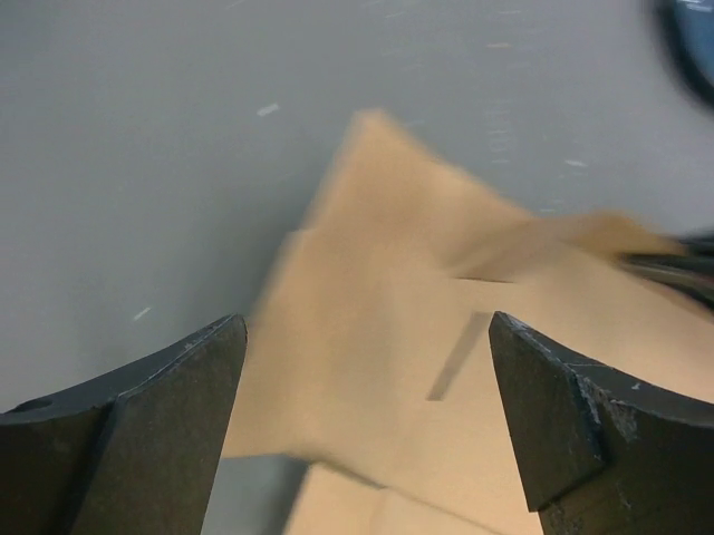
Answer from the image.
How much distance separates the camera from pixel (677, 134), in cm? 45.3 centimeters
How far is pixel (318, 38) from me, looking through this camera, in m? 0.331 meters
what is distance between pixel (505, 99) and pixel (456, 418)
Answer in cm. 27.5 centimeters
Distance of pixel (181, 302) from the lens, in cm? 24.8 centimeters
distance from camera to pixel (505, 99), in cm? 38.2 centimeters
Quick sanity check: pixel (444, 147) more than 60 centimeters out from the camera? Nope
